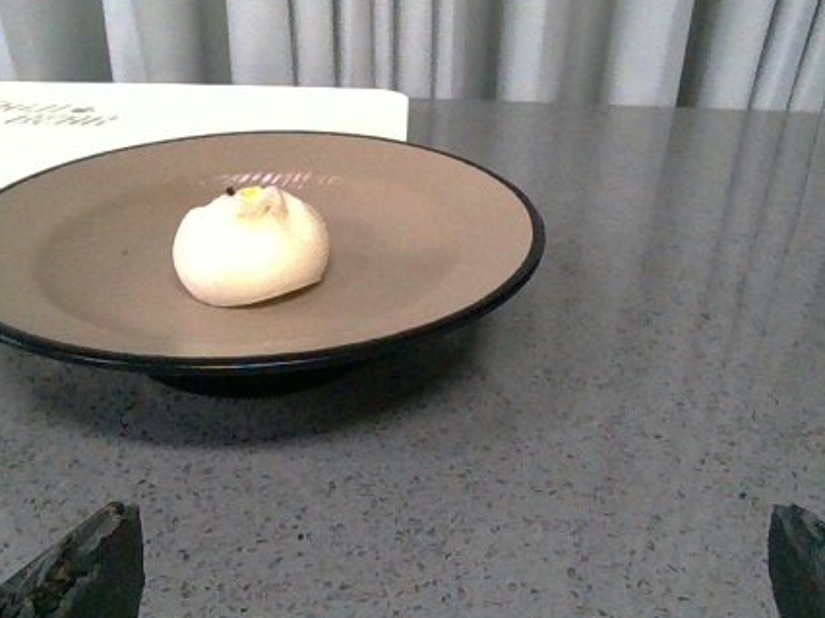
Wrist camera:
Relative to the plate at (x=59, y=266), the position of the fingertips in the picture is lower.
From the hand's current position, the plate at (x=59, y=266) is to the left.
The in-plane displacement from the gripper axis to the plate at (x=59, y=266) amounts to 0.13 meters left and 0.05 meters down.
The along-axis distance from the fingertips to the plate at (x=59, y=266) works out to 0.20 meters.
